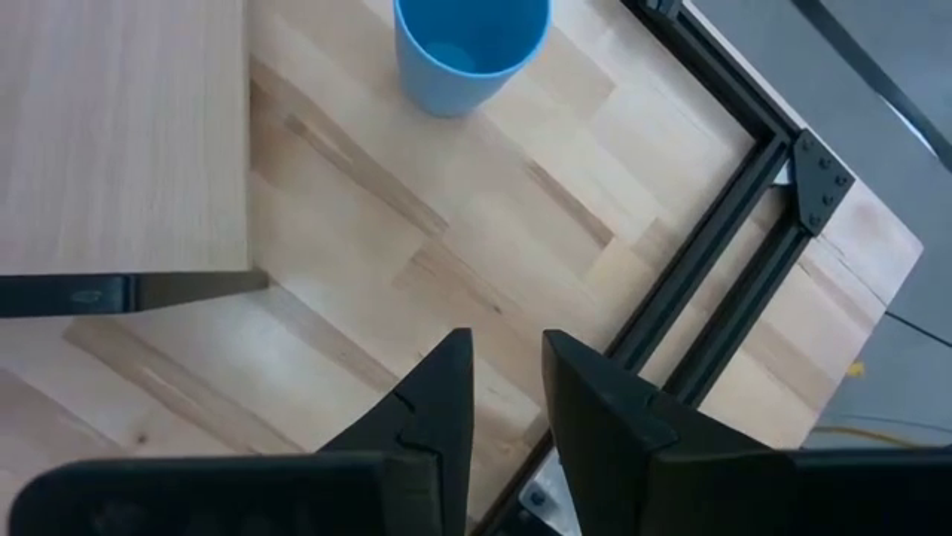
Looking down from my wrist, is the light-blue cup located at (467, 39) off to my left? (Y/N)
Y

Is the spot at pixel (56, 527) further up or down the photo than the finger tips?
down

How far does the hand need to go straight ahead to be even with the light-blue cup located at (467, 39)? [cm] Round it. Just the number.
26

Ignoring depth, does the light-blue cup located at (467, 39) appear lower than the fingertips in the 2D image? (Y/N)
N

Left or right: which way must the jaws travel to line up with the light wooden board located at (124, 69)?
left

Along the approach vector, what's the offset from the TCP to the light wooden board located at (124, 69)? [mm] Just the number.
174

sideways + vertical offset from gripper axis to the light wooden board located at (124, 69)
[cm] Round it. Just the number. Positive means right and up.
(-19, 6)

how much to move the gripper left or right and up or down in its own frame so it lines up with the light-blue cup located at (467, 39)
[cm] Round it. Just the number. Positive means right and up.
(-2, 8)

